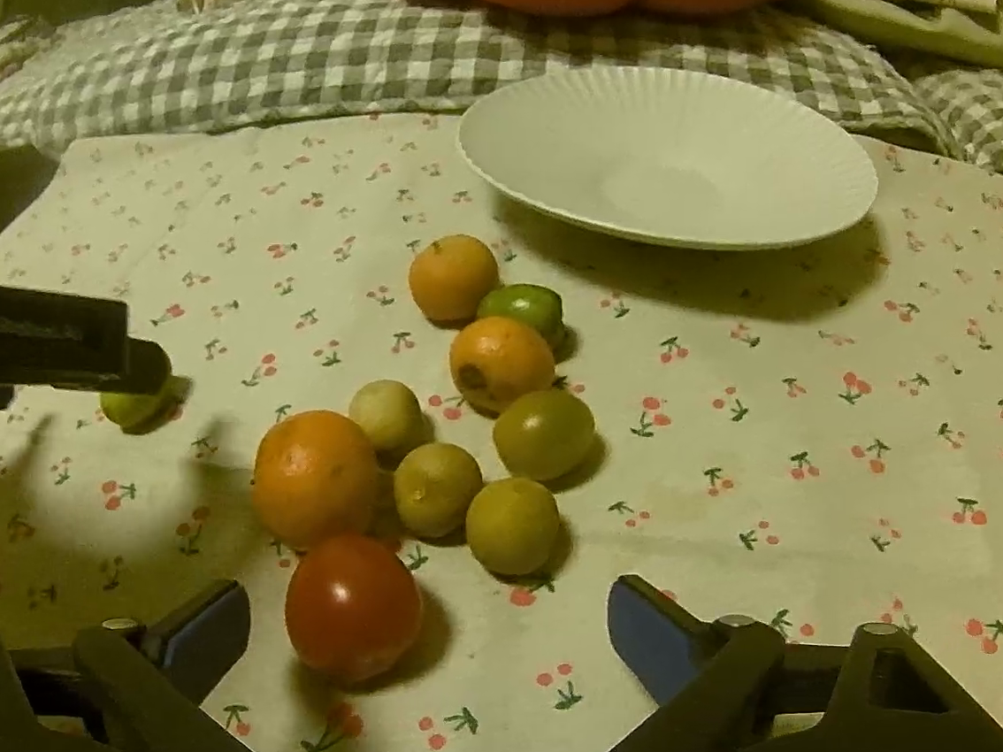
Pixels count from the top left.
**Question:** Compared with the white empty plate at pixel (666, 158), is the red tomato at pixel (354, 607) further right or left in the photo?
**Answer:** left

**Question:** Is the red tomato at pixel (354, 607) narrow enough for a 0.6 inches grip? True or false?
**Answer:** False.

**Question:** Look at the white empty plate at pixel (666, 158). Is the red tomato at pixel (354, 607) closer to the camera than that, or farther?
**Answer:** closer

